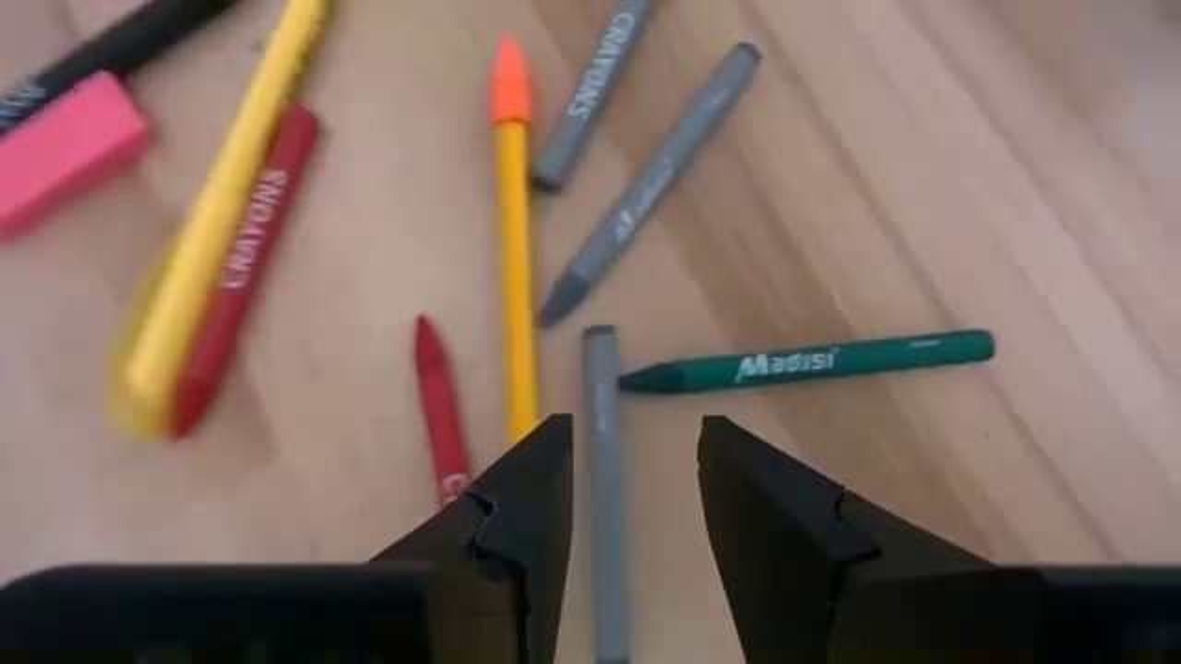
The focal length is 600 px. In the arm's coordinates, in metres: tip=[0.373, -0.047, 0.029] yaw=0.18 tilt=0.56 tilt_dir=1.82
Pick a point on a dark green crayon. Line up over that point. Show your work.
Dark green crayon: at (727, 371)
Where the gripper would land: (636, 442)
Gap right in the image ≈ 0.021 m
Gap up in the image ≈ 0.016 m
Image right, in the arm's axes = (cos(yaw), sin(yaw)) = (cos(0.18), sin(0.18)) = (0.984, 0.179)
Image up, in the arm's axes = (-sin(yaw), cos(yaw)) = (-0.179, 0.984)
Move = gap right × image right + gap up × image up = 0.021 × (0.984, 0.179) + 0.016 × (-0.179, 0.984) = (0.018, 0.020) m
Goal = tip + move = (0.373, -0.047) + (0.018, 0.020) = (0.391, -0.027) m
Distance to move = √(0.018² + 0.020²) = 0.027 m
Lined up already (within 0.02 m)? 0.027 ≥ 0.02, so no
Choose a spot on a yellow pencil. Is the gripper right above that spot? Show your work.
Yellow pencil: at (510, 76)
Where the gripper would land: (636, 442)
Gap right in the image ≈ -0.031 m
Gap up in the image ≈ 0.090 m
Image right, in the arm's axes = (cos(yaw), sin(yaw)) = (cos(0.18), sin(0.18)) = (0.984, 0.179)
Image up, in the arm's axes = (-sin(yaw), cos(yaw)) = (-0.179, 0.984)
Move = gap right × image right + gap up × image up = -0.031 × (0.984, 0.179) + 0.090 × (-0.179, 0.984) = (-0.047, 0.083) m
Goal = tip + move = (0.373, -0.047) + (-0.047, 0.083) = (0.326, 0.036) m
Distance to move = √((-0.047)² + 0.083²) = 0.095 m
Lined up (within 0.02 m)? 0.095 ≥ 0.02, so no
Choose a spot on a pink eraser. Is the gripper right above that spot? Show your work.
Pink eraser: at (83, 139)
Where the gripper would land: (636, 442)
Gap right in the image ≈ -0.140 m
Gap up in the image ≈ 0.075 m
Image right, in the arm's axes = (cos(yaw), sin(yaw)) = (cos(0.18), sin(0.18)) = (0.984, 0.179)
Image up, in the arm's axes = (-sin(yaw), cos(yaw)) = (-0.179, 0.984)
Move = gap right × image right + gap up × image up = -0.140 × (0.984, 0.179) + 0.075 × (-0.179, 0.984) = (-0.151, 0.049) m
Goal = tip + move = (0.373, -0.047) + (-0.151, 0.049) = (0.222, 0.002) m
Distance to move = √((-0.151)² + 0.049²) = 0.159 m
Lined up (within 0.02 m)? 0.159 ≥ 0.02, so no
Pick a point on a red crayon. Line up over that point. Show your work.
Red crayon: at (277, 183)
Where the gripper would land: (636, 442)
Gap right in the image ≈ -0.089 m
Gap up in the image ≈ 0.064 m
Image right, in the arm's axes = (cos(yaw), sin(yaw)) = (cos(0.18), sin(0.18)) = (0.984, 0.179)
Image up, in the arm's axes = (-sin(yaw), cos(yaw)) = (-0.179, 0.984)
Move = gap right × image right + gap up × image up = -0.089 × (0.984, 0.179) + 0.064 × (-0.179, 0.984) = (-0.099, 0.047) m
Goal = tip + move = (0.373, -0.047) + (-0.099, 0.047) = (0.274, 0.000) m
Distance to move = √((-0.099)² + 0.047²) = 0.110 m
Lined up already (within 0.02 m)? 0.110 ≥ 0.02, so no
